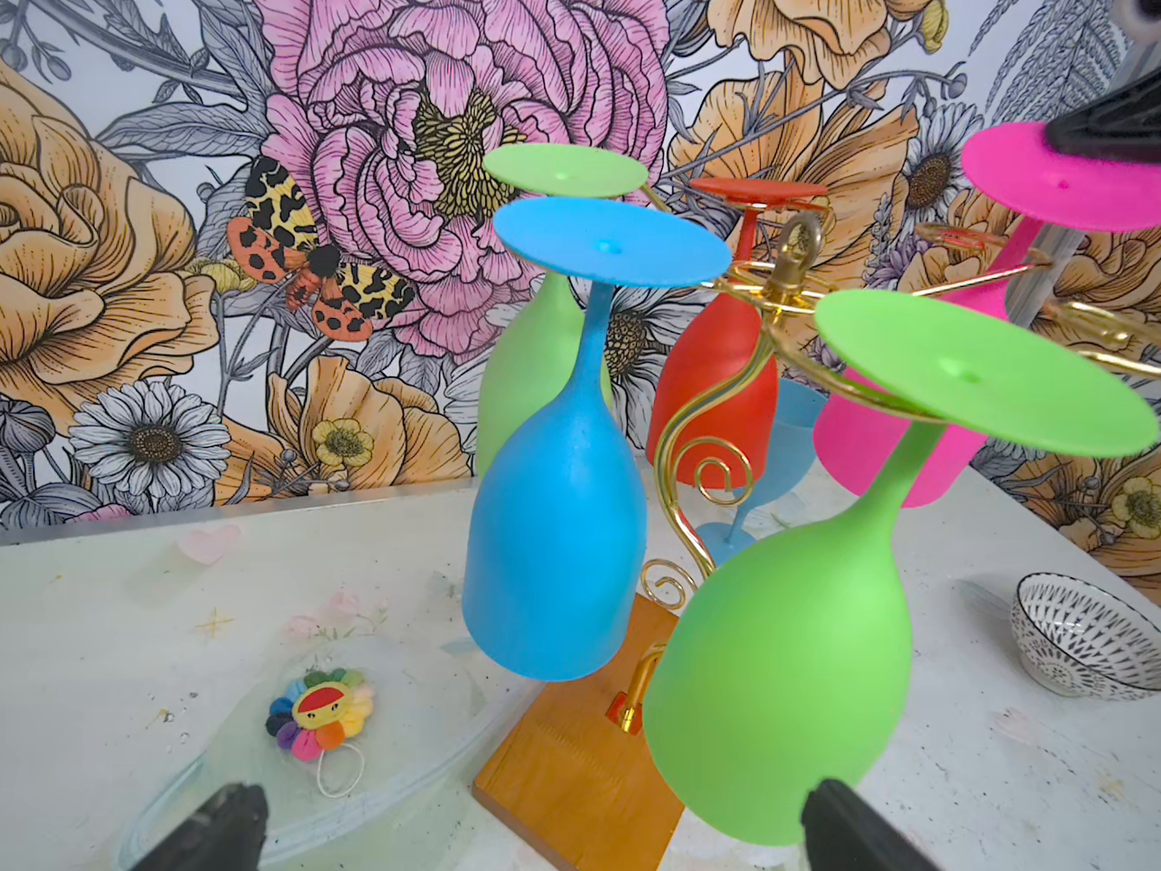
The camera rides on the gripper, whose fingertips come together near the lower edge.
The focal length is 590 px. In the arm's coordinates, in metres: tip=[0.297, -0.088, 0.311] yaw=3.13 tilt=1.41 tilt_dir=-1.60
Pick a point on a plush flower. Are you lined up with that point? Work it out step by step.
Plush flower: at (323, 711)
Where the gripper would land if it went straight down: below the image
Error right in the image ≈ -0.117 m
Error up in the image ≈ 0.199 m
Image right, in the arm's axes = (cos(yaw), sin(yaw)) = (cos(3.13), sin(3.13)) = (-1.000, 0.012)
Image up, in the arm's axes = (-sin(yaw), cos(yaw)) = (-0.012, -1.000)
Move = error right · image right + error up · image up = -0.117 · (-1.000, 0.012) + 0.199 · (-0.012, -1.000) = (0.115, -0.200) m
Target = tip + move = (0.297, -0.088) + (0.115, -0.200) = (0.412, -0.288) m
Distance to move = √(0.115² + (-0.200)²) = 0.231 m
Lined up (within 0.02 m)? 0.231 ≥ 0.02, so no
